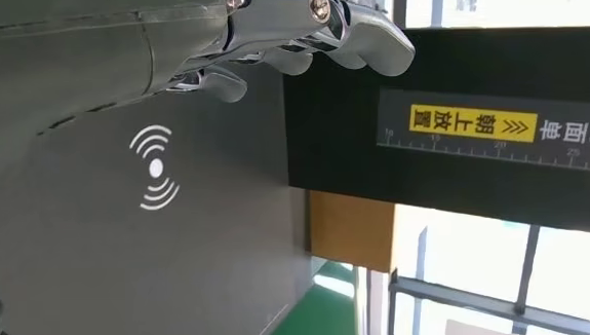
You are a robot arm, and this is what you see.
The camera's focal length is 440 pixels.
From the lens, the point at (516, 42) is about 12 in away.
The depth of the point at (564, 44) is 11 in.
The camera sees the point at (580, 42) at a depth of 11 in.
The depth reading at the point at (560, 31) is 11 in.
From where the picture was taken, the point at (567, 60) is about 11 in away.
